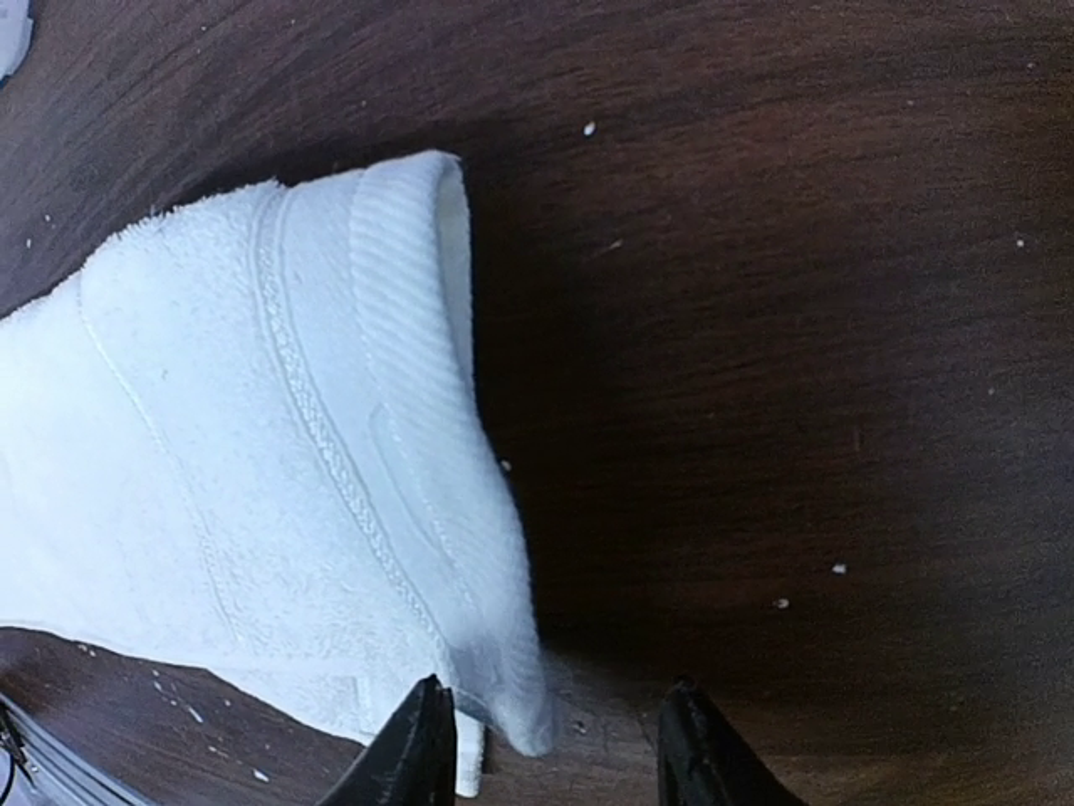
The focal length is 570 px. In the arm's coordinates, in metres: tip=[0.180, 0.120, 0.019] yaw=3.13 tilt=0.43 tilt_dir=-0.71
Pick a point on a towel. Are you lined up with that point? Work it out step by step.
Towel: pixel (255, 494)
Where the gripper would land: (575, 668)
Offset right in the image ≈ -0.062 m
Offset up in the image ≈ 0.034 m
Image right, in the arm's axes = (cos(yaw), sin(yaw)) = (cos(3.13), sin(3.13)) = (-1.000, 0.012)
Image up, in the arm's axes = (-sin(yaw), cos(yaw)) = (-0.012, -1.000)
Move = offset right × image right + offset up × image up = -0.062 × (-1.000, 0.012) + 0.034 × (-0.012, -1.000) = (0.062, -0.035) m
New position = tip + move = (0.180, 0.120) + (0.062, -0.035) = (0.242, 0.085) m
Distance to move = √(0.062² + (-0.035)²) = 0.071 m
Lined up (within 0.02 m)? 0.071 ≥ 0.02, so no
